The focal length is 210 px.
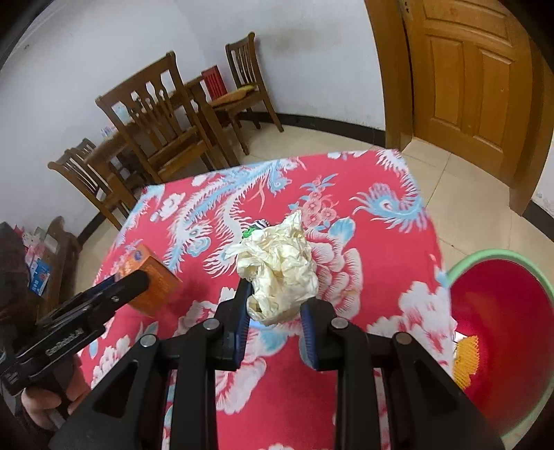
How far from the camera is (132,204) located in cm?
107.2

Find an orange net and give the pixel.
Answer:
(466, 360)

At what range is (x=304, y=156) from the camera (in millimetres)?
346

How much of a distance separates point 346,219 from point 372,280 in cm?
8.2

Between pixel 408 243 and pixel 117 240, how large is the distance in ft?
1.728

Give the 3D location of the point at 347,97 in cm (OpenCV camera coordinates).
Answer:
(46.3, -83.9, 111.4)

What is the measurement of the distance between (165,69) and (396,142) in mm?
1311

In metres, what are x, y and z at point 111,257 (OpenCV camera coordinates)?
(-0.347, 0.059, 0.350)

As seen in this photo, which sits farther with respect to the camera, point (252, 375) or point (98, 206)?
point (98, 206)

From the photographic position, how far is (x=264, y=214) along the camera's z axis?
28.4 centimetres

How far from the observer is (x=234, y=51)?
4.298 feet

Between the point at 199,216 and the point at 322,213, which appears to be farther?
the point at 199,216

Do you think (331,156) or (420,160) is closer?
(331,156)

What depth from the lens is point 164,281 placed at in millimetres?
170

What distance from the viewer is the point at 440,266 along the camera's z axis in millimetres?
160

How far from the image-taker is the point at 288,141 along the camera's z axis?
1558 millimetres

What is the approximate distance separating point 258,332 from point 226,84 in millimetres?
2327

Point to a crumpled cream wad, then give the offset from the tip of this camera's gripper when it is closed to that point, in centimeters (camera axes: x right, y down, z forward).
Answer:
(280, 270), offset (0.2, -1.5, -1.7)

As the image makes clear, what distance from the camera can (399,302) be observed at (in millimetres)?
159
